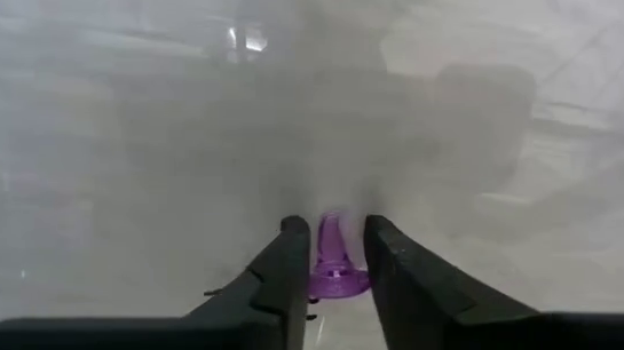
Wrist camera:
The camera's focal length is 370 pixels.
Report the depth value at the purple trinket at pixel column 332, row 268. 112 mm.
Which sits closer to the camera, the spot at column 37, row 18 or the spot at column 137, row 221, in this frame? The spot at column 37, row 18.
I want to know how far the spot at column 167, row 246 is from the camera. 112 mm.
closest to cam between the spot at column 355, row 268 and the spot at column 293, row 301? The spot at column 293, row 301.
how far is the spot at column 355, row 268 from the purple trinket at pixel column 332, row 268 in real life 10 mm.
Report the depth value at the spot at column 121, row 47. 89 mm.
